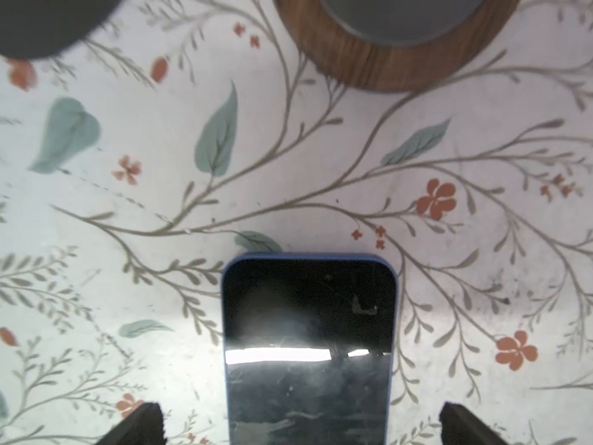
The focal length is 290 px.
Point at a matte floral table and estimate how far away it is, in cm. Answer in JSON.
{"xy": [23, 271], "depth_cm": 12.6}
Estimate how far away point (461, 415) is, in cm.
8.7
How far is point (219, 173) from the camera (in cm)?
11.8
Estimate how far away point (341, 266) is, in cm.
11.5
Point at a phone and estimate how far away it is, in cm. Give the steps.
Location: (309, 384)
Edges: (226, 387), (390, 387)
Size in the image = 390 − 226 = 164 px
True size ≈ 7.2 cm
Depth = focal length × true size / size in the image = 290 × 7.2 / 164 = 12.7 cm
